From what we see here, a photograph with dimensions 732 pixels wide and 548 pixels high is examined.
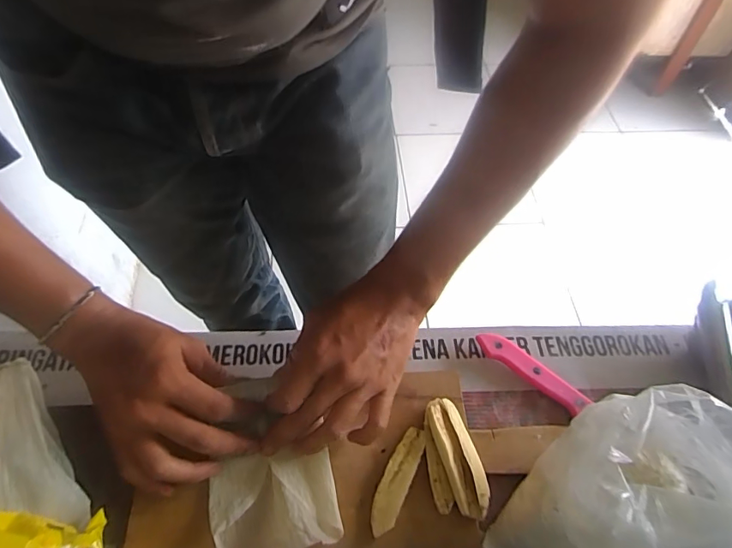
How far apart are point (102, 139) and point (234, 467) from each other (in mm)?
289

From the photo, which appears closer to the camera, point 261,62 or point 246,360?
point 261,62

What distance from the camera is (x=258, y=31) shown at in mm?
320

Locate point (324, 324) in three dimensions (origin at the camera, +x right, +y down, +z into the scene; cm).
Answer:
(-3.2, 3.9, 37.0)

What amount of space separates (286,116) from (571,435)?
1.136ft

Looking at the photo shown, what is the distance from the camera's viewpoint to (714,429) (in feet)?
0.98

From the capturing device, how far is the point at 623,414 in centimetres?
29.8

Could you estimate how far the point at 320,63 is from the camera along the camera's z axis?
0.41m

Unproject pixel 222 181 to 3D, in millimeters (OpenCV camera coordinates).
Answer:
(-163, -105, 545)

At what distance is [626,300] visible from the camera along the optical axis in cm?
203.4

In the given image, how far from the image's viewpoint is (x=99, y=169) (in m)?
0.43

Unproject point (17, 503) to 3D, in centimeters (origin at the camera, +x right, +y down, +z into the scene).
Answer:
(-21.4, 14.2, 29.5)

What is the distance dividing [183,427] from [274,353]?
0.386 ft

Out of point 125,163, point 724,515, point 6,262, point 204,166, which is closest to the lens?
point 724,515

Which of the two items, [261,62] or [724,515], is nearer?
[724,515]

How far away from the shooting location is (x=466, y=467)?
362 millimetres

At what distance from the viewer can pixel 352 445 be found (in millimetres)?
388

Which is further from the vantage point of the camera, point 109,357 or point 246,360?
point 246,360

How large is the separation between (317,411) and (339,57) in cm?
30.1

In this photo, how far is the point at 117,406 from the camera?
1.130ft

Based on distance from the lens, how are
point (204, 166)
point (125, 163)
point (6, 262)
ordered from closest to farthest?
point (6, 262), point (125, 163), point (204, 166)

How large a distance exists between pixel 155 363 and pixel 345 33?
31.2 cm

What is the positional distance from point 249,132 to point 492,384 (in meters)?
0.31
